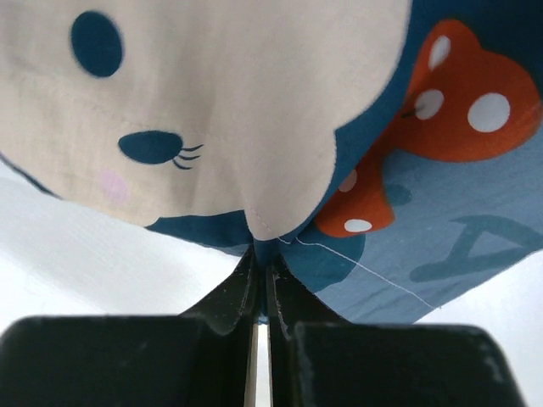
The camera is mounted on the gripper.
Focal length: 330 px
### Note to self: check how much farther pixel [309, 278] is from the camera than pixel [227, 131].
about 1.9 in

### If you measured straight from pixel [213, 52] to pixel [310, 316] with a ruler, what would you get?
about 2.9 in

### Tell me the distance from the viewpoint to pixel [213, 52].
about 3.6 in

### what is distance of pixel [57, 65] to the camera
about 3.8 in

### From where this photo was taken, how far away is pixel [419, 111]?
about 4.1 in

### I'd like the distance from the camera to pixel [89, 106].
about 4.1 in

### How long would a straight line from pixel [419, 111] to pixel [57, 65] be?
about 4.3 in

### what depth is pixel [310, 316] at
about 3.0 in

